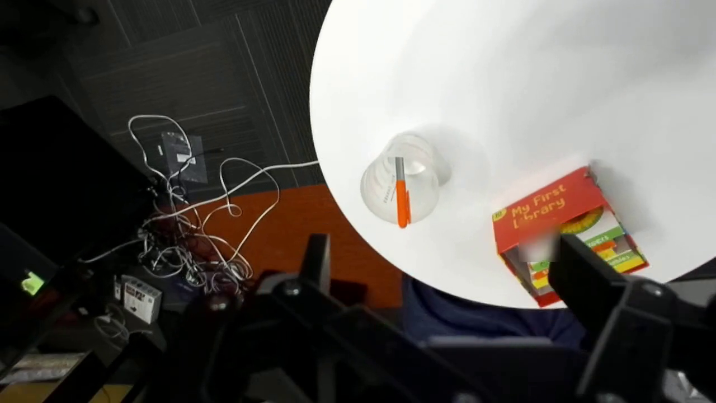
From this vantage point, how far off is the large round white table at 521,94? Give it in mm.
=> 507 millimetres
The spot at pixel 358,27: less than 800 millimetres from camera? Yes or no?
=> yes
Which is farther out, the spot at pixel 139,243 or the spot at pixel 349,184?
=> the spot at pixel 139,243
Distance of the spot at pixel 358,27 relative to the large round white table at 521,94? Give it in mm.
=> 217 millimetres
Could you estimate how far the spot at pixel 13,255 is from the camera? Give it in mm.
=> 1275 millimetres
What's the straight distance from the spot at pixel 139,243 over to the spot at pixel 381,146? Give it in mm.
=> 1572 millimetres
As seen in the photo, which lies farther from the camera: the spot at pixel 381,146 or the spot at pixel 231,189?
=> the spot at pixel 231,189
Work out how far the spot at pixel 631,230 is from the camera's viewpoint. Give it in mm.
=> 562 millimetres
